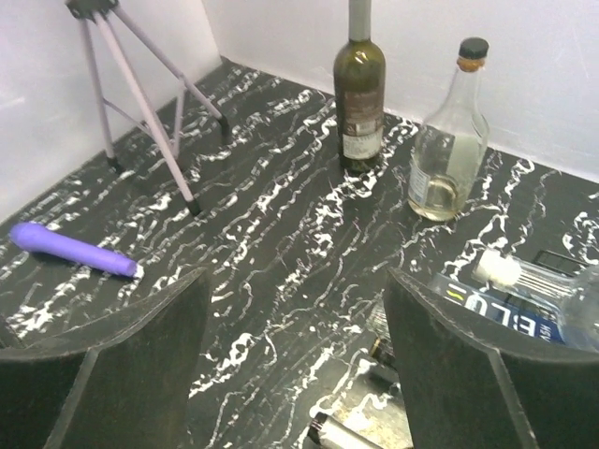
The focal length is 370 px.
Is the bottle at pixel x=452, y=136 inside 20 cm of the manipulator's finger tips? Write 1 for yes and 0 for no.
0
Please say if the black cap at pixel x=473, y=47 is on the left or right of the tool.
Right.
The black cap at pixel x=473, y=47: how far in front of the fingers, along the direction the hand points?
About 12.2 in.
